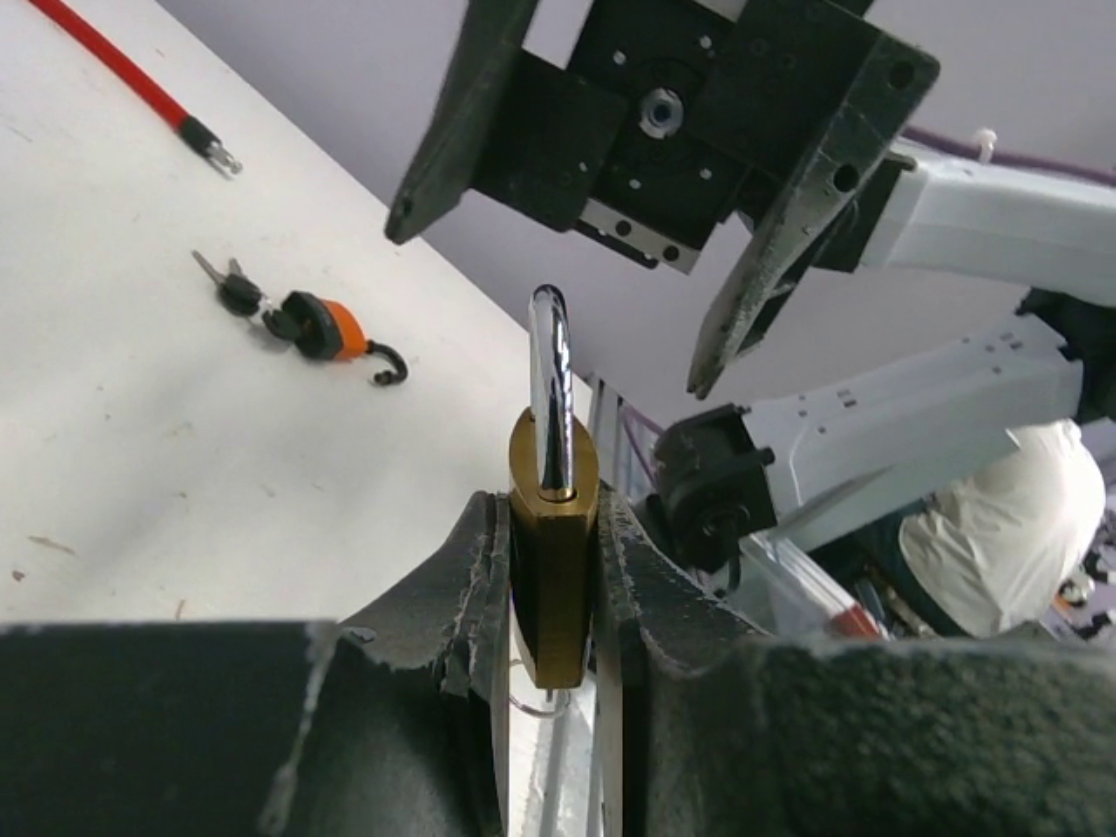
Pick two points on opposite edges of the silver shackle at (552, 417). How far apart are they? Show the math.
Actual size ≈ 3.7 cm
Edges: (549, 286), (554, 499)
Apparent size = √((554 − 549)² + (499 − 286)²) = 213 px
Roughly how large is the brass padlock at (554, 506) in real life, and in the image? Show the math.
Actual size ≈ 7.8 cm
Edges: (551, 288), (557, 687)
Apparent size = √((557 − 551)² + (687 − 288)²) = 399 px
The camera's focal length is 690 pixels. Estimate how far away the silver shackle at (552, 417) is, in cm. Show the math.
Distance from the camera = focal length × actual size ÷ apparent size = 690 × 3.7 ÷ 213 = 12.0 cm
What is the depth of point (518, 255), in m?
0.712
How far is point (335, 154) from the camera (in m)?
0.673
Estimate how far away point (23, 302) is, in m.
0.307
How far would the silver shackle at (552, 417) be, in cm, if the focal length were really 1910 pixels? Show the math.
Distance from the camera = focal length × actual size ÷ apparent size = 1910 × 3.7 ÷ 213 = 33.2 cm
